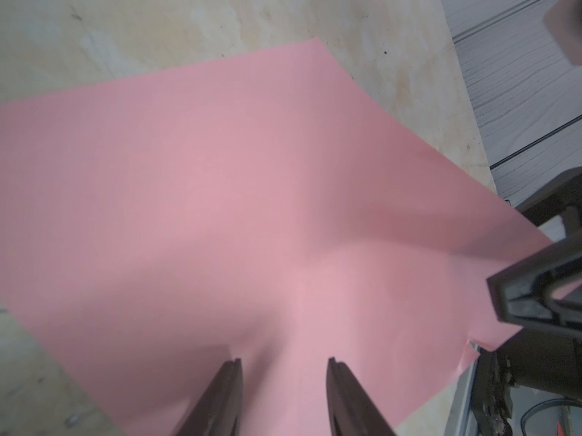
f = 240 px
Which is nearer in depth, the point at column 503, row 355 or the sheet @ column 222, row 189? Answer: The sheet @ column 222, row 189 is closer to the camera.
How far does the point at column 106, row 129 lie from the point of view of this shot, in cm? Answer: Maybe 8 cm.
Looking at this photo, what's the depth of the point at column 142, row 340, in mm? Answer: 75 mm from the camera.
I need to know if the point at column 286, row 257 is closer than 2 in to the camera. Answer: no
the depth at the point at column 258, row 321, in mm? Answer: It's roughly 102 mm from the lens.
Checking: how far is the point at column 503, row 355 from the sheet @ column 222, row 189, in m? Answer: Close to 0.35 m.
